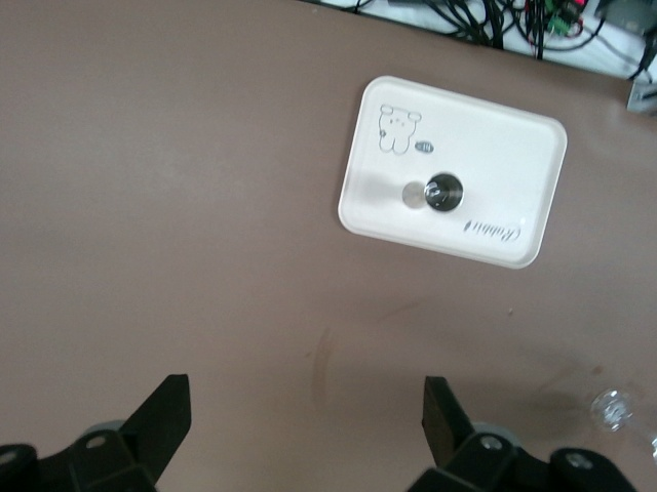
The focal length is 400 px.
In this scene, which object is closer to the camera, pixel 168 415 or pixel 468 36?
pixel 168 415

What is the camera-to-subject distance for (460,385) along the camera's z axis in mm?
616

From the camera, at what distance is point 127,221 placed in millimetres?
551

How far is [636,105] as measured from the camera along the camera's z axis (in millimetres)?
591

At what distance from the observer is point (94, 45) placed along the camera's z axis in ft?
1.724

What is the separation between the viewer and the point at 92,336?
56.2 cm

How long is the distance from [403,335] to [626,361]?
14.67 inches

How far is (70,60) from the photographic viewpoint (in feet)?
1.721

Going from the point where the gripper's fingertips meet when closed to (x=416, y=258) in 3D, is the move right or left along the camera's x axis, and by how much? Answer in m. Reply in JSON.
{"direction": "right", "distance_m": 0.136}

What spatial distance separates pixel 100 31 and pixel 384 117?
1.308 ft

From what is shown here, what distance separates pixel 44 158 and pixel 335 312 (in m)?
0.452

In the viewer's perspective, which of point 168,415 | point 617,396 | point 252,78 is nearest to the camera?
point 168,415

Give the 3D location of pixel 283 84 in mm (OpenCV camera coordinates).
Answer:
(-67, -231, 551)

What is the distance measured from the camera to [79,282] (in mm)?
553

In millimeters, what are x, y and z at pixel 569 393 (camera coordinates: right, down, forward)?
(381, 230, 633)

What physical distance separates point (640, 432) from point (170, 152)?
85.6cm

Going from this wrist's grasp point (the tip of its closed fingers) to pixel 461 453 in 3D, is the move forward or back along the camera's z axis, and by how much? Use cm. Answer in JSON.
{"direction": "back", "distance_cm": 6.1}

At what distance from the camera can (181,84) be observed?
1.770ft

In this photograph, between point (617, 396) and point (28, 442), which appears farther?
point (617, 396)

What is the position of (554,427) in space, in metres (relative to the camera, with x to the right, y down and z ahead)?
(0.361, 0.287, 0.637)

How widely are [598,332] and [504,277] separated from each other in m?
0.187

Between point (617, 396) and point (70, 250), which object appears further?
point (617, 396)

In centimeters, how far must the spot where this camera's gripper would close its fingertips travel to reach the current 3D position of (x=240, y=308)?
42.9

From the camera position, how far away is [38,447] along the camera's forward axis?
570mm

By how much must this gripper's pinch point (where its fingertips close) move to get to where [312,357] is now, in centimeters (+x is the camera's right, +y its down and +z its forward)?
(-1.8, 9.7, 42.7)

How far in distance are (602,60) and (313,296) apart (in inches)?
21.68

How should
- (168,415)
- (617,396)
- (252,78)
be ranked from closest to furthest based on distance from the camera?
1. (168,415)
2. (252,78)
3. (617,396)
